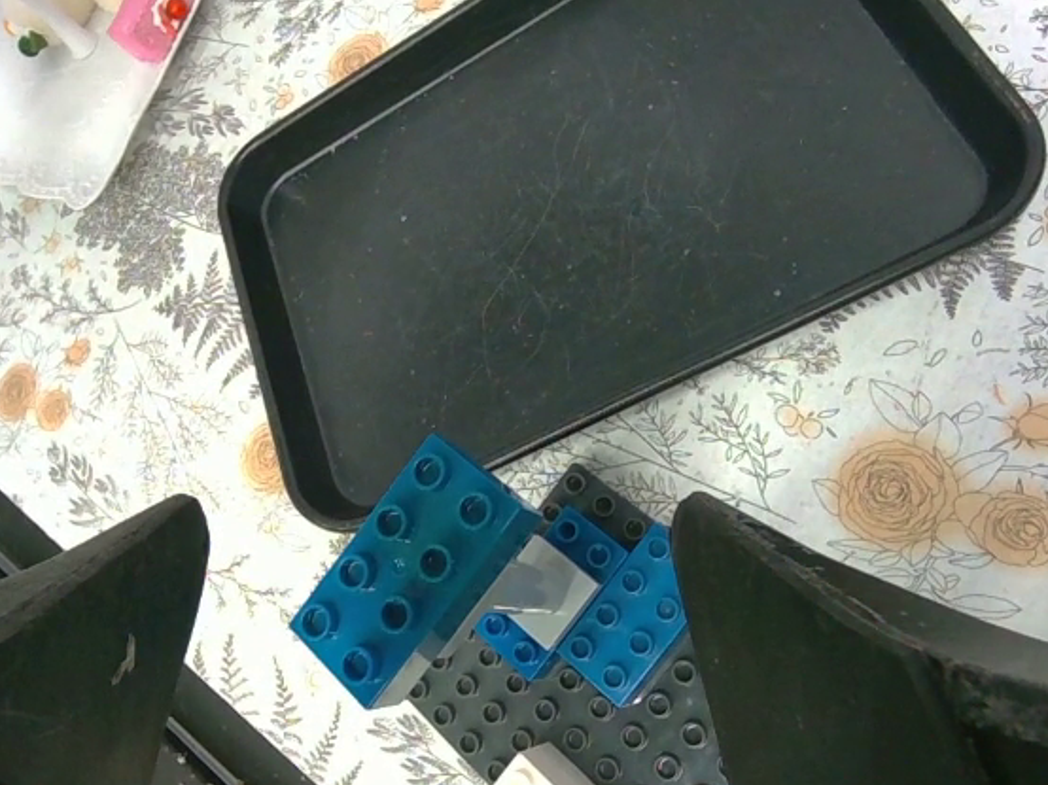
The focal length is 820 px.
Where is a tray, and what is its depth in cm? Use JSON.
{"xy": [693, 135], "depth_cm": 37.9}
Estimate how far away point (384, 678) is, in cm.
19.9
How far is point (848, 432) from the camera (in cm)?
32.0
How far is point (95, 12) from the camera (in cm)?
58.6
